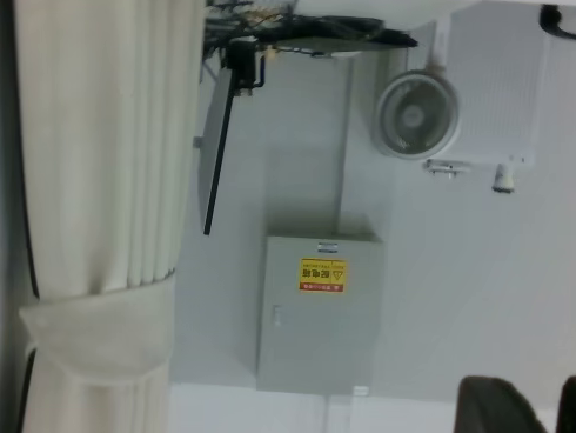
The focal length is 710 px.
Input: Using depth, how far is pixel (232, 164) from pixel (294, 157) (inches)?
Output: roughly 10.5 inches
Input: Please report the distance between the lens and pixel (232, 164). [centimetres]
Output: The camera is 303.2 centimetres from pixel (232, 164).
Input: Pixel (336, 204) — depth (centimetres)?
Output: It's about 308.6 centimetres away.
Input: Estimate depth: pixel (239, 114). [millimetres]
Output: Approximately 2988 millimetres.
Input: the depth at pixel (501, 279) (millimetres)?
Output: Looks like 3185 millimetres.
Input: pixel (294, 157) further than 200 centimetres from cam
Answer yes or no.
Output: yes
